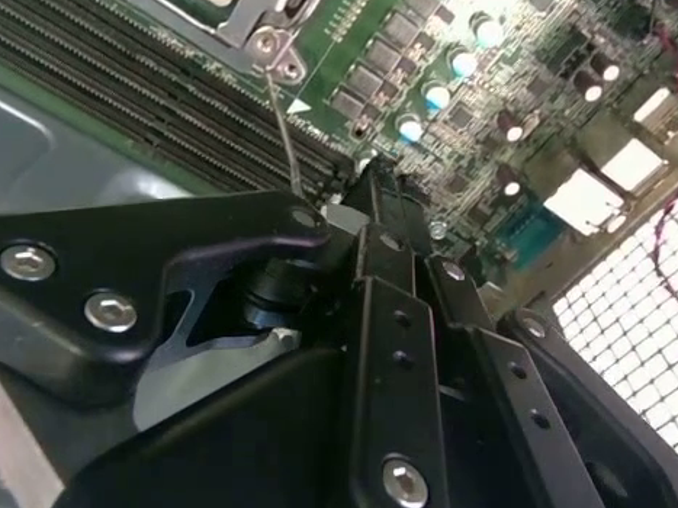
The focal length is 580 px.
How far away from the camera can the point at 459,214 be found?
0.227 m

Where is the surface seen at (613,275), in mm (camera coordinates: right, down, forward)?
(89, 7, 186)

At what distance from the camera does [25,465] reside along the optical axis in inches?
2.57

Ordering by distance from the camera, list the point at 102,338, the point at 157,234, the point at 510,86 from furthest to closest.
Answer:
the point at 510,86
the point at 157,234
the point at 102,338

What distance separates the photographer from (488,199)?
223 millimetres

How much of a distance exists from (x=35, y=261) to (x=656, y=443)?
0.323 ft

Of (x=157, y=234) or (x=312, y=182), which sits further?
(x=312, y=182)

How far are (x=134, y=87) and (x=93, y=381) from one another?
15.6 cm

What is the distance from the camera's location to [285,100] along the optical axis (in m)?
0.201

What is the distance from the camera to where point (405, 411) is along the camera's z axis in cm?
7.3

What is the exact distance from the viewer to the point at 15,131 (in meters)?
0.198

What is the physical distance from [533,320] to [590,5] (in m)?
0.119

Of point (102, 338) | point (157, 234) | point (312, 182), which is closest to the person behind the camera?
point (102, 338)

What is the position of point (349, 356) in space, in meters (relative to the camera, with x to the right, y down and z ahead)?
(0.001, 0.015, 0.084)

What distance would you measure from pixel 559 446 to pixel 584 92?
0.143 m

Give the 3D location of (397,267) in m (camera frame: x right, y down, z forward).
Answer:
(0.011, 0.003, 0.112)

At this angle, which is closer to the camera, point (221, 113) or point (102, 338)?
point (102, 338)

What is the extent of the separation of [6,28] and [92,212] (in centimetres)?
14.4

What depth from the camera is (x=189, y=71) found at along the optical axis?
0.640 feet

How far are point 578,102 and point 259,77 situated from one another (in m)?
0.112

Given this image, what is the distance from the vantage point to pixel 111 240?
81mm

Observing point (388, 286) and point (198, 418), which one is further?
point (388, 286)

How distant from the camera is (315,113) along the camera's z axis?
204 mm
